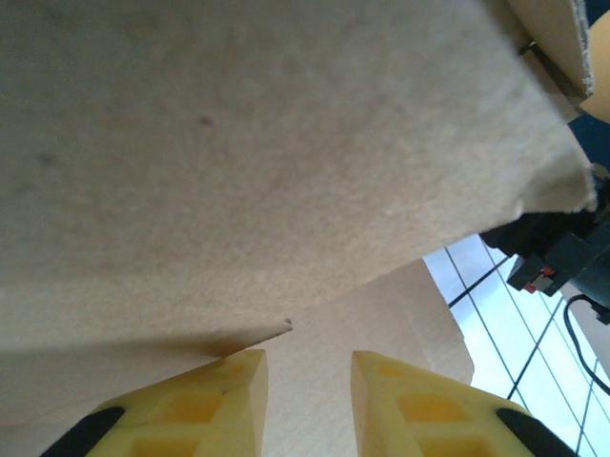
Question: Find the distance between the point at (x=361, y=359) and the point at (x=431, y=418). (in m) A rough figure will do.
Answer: 0.02

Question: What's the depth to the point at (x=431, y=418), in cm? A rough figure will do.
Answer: 7

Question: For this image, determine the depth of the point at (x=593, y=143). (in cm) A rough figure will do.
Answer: 58

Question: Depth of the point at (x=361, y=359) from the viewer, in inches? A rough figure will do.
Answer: 3

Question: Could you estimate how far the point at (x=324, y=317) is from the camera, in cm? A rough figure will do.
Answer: 24

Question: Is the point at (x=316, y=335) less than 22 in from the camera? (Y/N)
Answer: Y.

